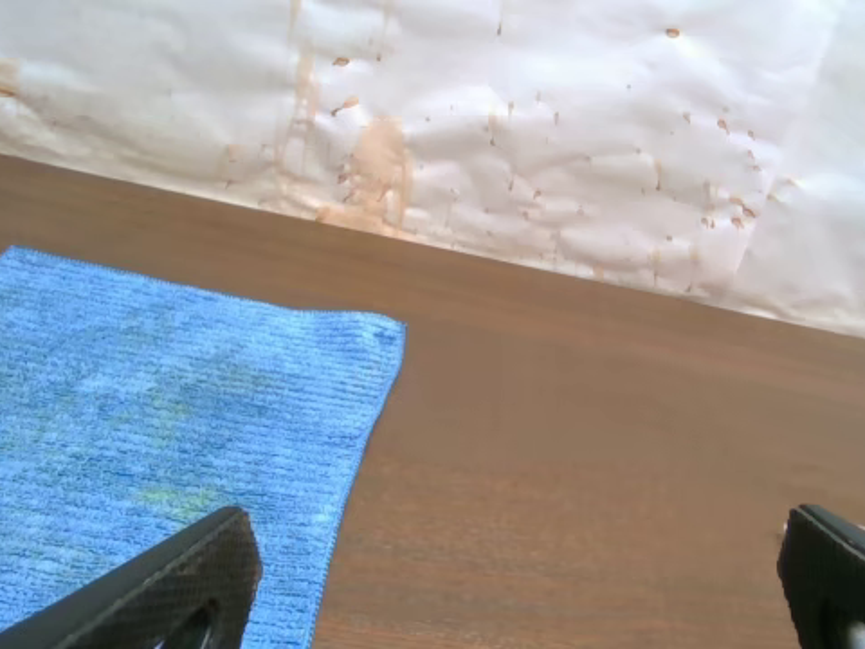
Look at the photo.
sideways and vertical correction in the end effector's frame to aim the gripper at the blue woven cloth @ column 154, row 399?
Left 21.6 cm / down 11.3 cm.
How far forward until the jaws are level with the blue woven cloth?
19.7 cm.
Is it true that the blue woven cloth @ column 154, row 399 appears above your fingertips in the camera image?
Yes.
